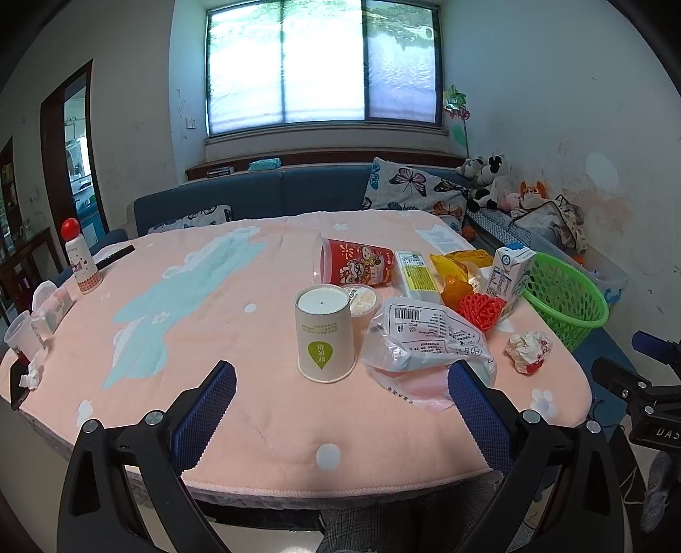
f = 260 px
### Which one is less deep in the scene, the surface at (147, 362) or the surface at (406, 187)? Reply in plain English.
The surface at (147, 362) is nearer.

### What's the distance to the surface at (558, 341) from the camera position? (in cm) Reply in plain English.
It's 28.4 cm away.

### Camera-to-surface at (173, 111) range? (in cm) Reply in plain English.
Somewhere near 114.5 cm.

